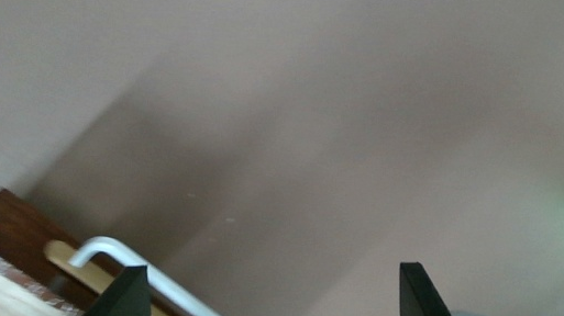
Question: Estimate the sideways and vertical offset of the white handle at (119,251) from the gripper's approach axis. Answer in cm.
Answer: left 13.4 centimetres, down 6.7 centimetres

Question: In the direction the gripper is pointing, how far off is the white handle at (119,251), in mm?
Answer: 166 millimetres

